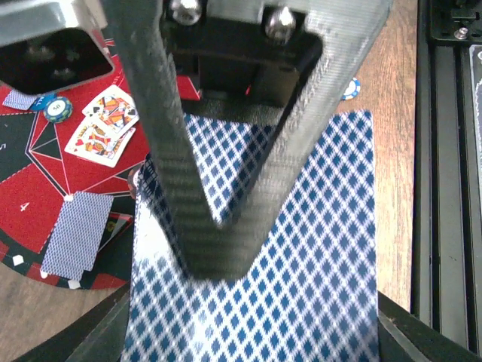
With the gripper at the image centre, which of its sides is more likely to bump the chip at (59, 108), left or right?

left

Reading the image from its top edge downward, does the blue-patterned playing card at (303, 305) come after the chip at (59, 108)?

yes

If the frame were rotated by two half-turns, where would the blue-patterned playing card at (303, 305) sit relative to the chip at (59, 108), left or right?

right

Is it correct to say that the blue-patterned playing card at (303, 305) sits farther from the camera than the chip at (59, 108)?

no

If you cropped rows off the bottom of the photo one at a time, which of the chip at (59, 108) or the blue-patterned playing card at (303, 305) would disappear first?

the blue-patterned playing card

